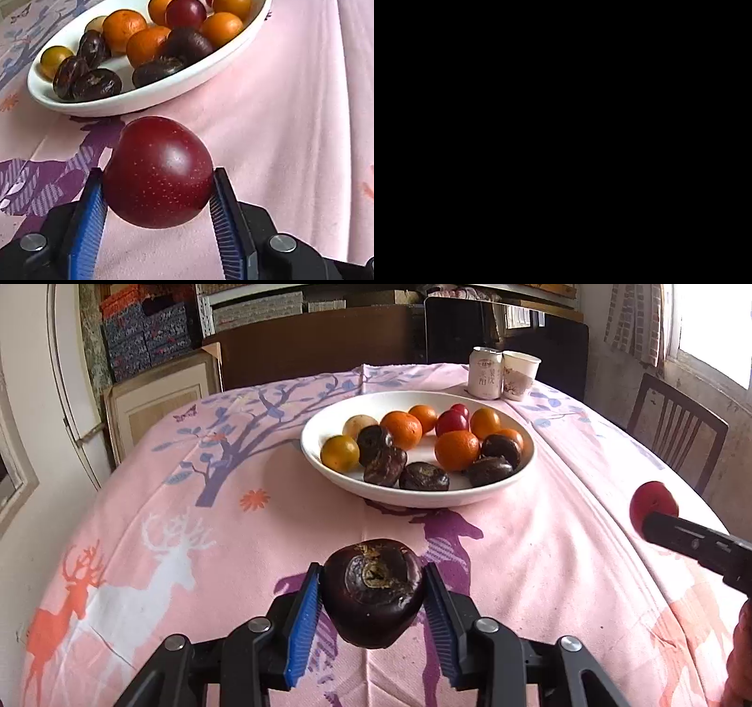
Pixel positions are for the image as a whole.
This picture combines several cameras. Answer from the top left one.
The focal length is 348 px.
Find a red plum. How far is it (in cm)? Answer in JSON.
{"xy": [159, 171], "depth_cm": 10.4}
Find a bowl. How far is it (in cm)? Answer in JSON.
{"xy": [248, 31], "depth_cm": 24.9}
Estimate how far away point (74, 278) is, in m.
0.07
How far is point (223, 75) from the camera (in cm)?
28.0
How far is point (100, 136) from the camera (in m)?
0.28
